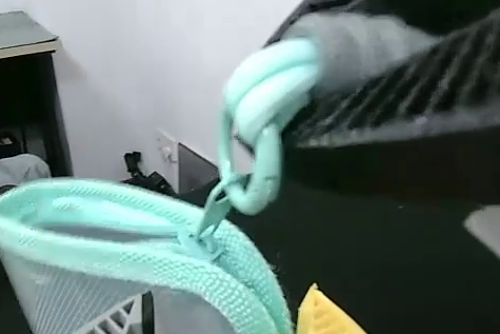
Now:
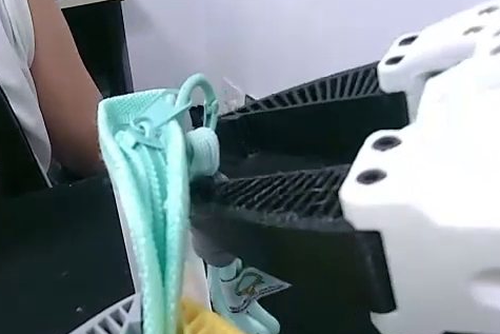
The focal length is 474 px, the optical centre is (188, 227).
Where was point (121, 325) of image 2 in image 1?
on the gripper
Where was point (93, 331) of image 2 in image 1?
on the gripper
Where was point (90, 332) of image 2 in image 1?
on the gripper
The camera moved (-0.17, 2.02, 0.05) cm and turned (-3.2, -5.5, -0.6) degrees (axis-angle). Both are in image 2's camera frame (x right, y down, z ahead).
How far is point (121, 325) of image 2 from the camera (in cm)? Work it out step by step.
In image 1: it moves with the camera, so can't triangulate
Estimated depth ≈ 12.9 cm
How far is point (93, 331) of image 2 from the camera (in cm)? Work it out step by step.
In image 1: it moves with the camera, so can't triangulate
Estimated depth ≈ 12.3 cm
